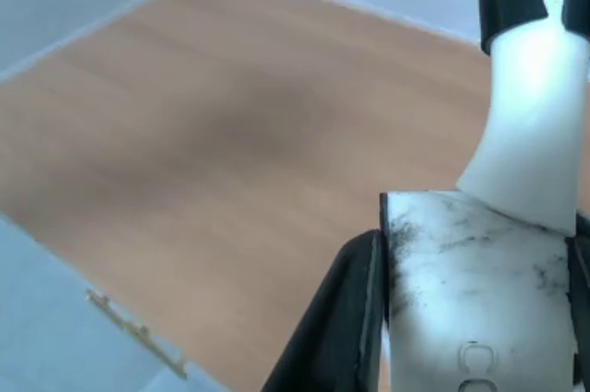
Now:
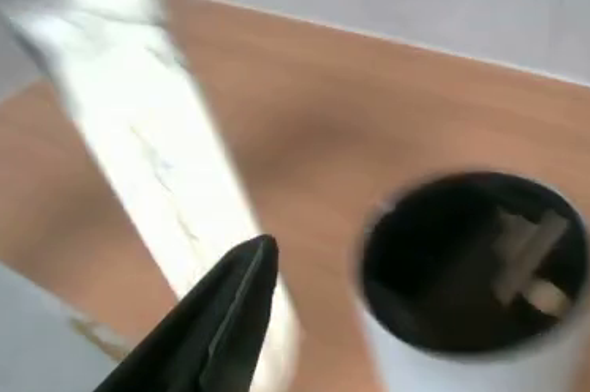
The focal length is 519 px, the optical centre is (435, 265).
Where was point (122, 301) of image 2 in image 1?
[137, 279]
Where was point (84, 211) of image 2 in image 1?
[106, 181]
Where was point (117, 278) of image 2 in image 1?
[133, 256]
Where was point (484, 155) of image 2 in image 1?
hidden
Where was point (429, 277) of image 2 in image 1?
hidden
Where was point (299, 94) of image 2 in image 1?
[331, 76]
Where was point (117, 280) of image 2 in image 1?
[133, 257]
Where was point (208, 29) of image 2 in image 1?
[243, 1]
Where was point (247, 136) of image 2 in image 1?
[274, 117]
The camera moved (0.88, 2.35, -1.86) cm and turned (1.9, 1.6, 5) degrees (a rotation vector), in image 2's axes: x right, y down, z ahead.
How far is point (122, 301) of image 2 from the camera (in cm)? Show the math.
Match in image 1: (137, 279)
Lens distortion: small
With the camera's turn undone = (137, 279) rotated by (-1.9, -1.6, -5) degrees = (120, 324)
Disparity in y = 324 - 301 = 23 px
Pixels from centre = 324 - 265 = 59 px
Depth = (focal length × move down - pixels from centre × move ahead) / disparity = (519 × 2.35 - 59 × (-1.86)) / 23 = (1219.65 - (-109.74)) / 23 = 1329.39 / 23 = 57.8 cm
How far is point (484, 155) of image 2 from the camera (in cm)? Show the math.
Match in image 1: hidden, so can't triangulate
Depth by eye ≈ 69.5 cm
